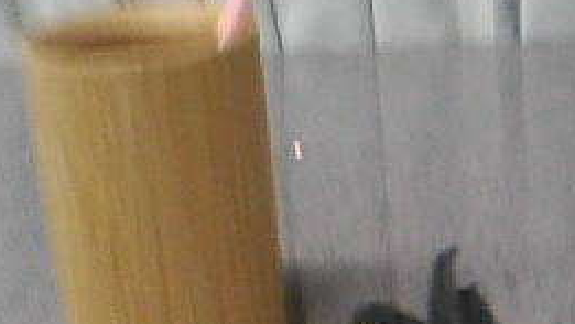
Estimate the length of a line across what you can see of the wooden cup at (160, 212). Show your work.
Real size ≈ 7.7 cm
Edges: (48, 225), (274, 199)
Apparent size = √((274 − 48)² + (225 − 199)²) = 227 px
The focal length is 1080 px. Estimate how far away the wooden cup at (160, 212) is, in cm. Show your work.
Depth = focal length × real size / apparent size = 1080 × 7.7 / 227 = 36.6 cm
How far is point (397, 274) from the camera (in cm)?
47.3
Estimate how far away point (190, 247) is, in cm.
36.5
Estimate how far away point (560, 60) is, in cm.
75.2
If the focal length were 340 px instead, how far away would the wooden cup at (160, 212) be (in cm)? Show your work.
Depth = focal length × real size / apparent size = 340 × 7.7 / 227 = 11.5 cm
